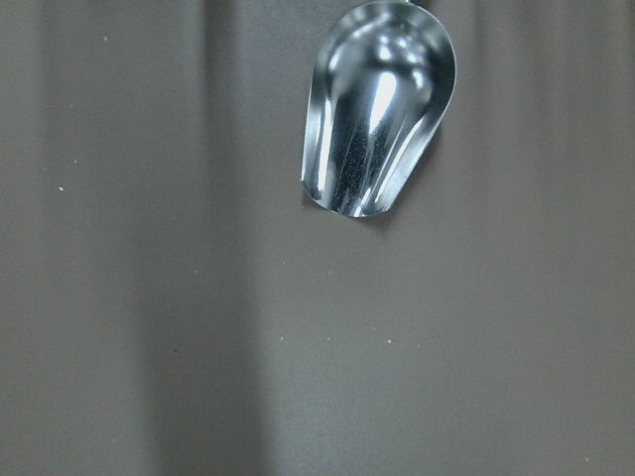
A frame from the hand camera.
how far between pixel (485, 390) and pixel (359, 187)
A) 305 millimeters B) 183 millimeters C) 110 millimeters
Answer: B
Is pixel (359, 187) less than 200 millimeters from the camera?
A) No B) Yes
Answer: A
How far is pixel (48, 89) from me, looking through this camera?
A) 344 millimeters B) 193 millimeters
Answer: A
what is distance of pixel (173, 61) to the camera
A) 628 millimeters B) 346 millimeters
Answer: B
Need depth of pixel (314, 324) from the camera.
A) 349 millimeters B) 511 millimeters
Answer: A
